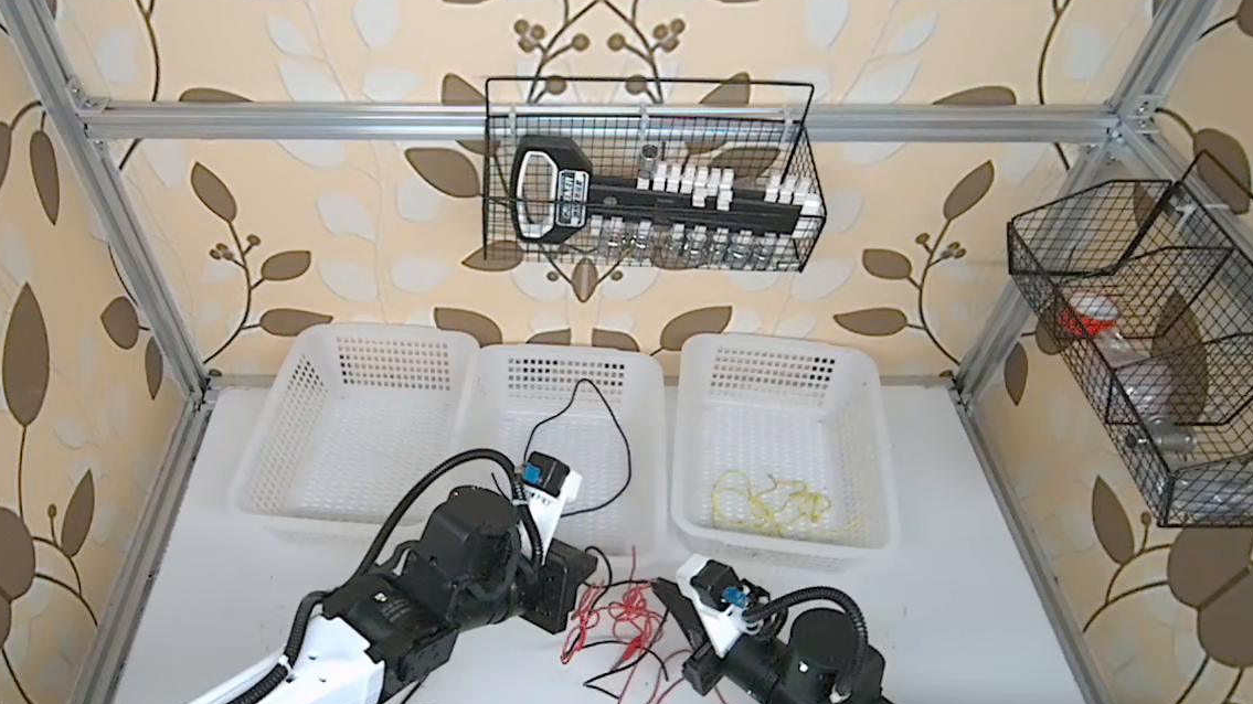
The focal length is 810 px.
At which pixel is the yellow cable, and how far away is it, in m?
(785, 508), 1.058 m
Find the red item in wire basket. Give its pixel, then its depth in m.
(1071, 318), 0.833 m
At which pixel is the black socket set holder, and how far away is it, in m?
(556, 191), 0.853 m
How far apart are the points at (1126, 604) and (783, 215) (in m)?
0.614
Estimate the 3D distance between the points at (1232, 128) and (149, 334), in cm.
129.5
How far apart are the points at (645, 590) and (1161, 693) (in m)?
0.589
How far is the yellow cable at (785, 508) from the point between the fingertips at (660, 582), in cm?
33.1
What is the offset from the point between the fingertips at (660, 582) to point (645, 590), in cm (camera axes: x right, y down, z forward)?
-1.3, 1.1, 1.4
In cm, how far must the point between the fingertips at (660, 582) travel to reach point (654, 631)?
9.5
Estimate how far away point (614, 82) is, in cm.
90.7
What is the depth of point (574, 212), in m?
0.871
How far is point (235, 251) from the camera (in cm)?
108.7
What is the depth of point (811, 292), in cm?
113.8
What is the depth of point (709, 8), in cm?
85.0
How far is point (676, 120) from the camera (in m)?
0.911
